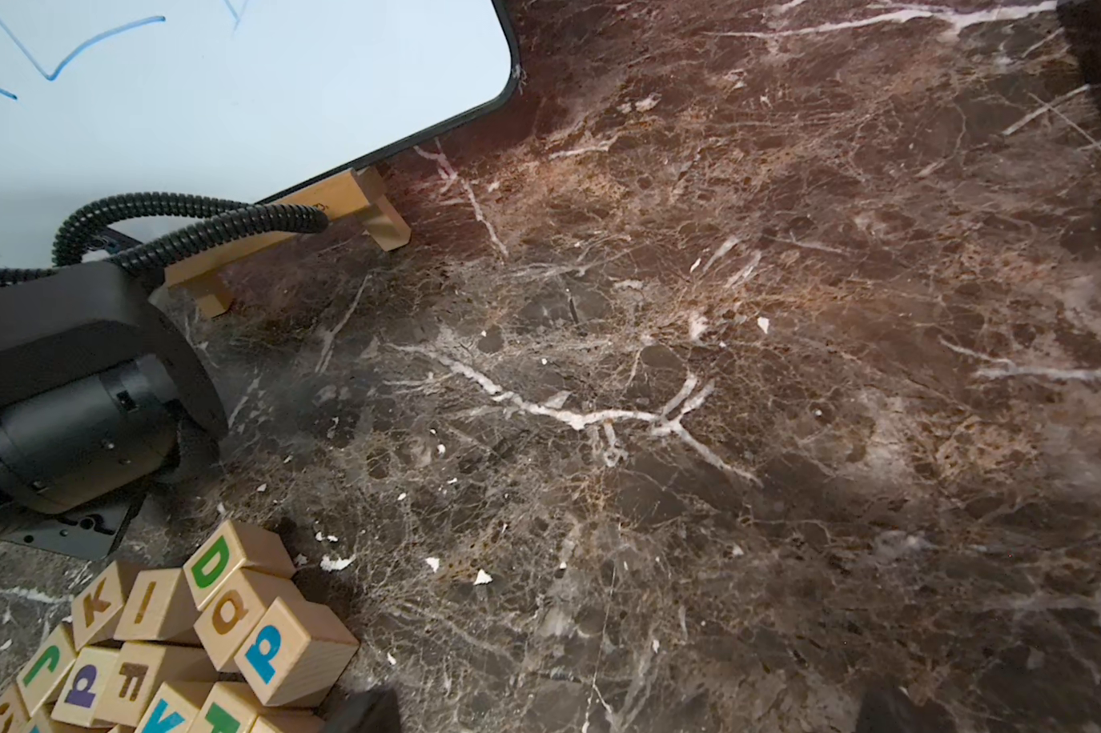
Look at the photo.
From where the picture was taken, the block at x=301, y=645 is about nine inches away.
